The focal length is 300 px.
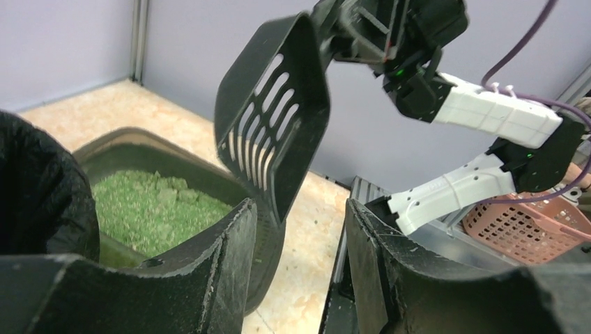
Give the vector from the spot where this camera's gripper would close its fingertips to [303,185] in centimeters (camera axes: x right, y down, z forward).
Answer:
(0.8, 2.8, 62.1)

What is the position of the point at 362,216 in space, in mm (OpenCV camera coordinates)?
(24, 19, 116)

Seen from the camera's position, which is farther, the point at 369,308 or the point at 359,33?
the point at 359,33

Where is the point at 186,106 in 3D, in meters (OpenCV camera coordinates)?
(-0.352, -0.186, 0.928)

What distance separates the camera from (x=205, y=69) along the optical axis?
853mm

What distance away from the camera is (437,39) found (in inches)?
13.80

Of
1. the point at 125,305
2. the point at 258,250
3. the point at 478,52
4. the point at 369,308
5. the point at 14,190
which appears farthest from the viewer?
the point at 478,52

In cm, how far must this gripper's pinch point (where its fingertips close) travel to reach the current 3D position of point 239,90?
6.7

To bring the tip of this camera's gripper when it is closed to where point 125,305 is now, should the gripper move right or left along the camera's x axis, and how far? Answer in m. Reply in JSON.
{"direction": "left", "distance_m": 0.026}

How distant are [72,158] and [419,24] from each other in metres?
0.36

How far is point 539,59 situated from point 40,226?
2.800 feet

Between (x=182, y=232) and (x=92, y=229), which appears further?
(x=182, y=232)

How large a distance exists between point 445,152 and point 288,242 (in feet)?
1.59

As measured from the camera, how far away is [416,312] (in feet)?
0.19

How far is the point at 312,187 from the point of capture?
0.78 m

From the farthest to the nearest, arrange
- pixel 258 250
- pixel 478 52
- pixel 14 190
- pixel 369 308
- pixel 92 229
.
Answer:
pixel 478 52 > pixel 258 250 > pixel 14 190 > pixel 92 229 > pixel 369 308

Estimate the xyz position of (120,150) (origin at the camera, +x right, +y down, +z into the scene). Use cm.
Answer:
(-32.0, -2.9, 53.1)

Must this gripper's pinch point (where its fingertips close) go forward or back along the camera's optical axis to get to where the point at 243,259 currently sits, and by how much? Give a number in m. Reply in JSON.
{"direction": "back", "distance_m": 0.037}

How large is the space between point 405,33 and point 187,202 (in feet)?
1.48

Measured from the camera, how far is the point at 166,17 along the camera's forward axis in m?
0.81

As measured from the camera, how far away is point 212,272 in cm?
7.4

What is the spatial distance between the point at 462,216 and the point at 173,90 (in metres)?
0.92

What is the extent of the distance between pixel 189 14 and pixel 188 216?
1.842 ft

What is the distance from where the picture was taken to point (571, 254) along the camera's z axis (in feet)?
2.60

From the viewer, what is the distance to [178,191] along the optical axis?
1.875 feet

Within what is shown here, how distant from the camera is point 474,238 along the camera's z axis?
85.5cm

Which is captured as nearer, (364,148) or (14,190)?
(14,190)
